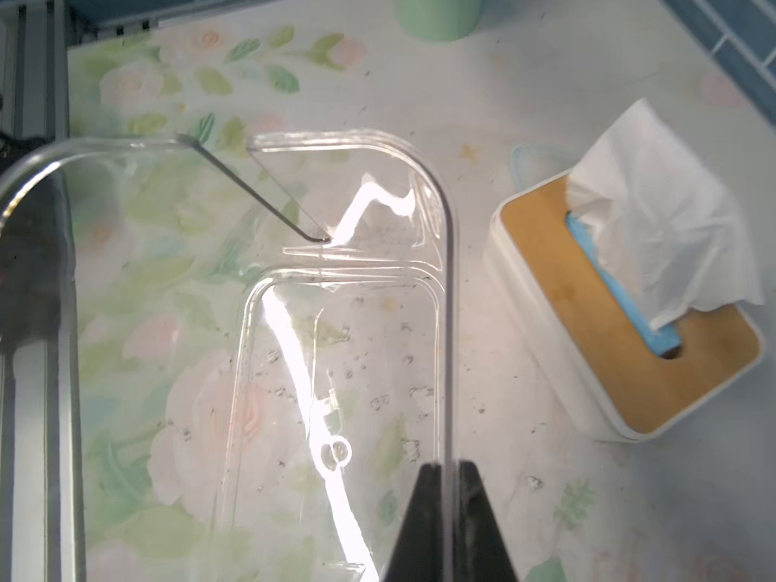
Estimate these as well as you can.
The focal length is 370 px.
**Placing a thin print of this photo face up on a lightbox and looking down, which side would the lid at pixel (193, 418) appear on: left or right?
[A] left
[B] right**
A

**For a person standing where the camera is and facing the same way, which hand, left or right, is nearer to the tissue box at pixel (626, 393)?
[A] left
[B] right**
B

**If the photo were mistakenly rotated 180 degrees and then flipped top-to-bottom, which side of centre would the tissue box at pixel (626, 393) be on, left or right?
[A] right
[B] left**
B

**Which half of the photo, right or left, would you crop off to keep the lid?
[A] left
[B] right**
B

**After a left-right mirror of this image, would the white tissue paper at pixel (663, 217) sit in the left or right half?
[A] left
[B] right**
A

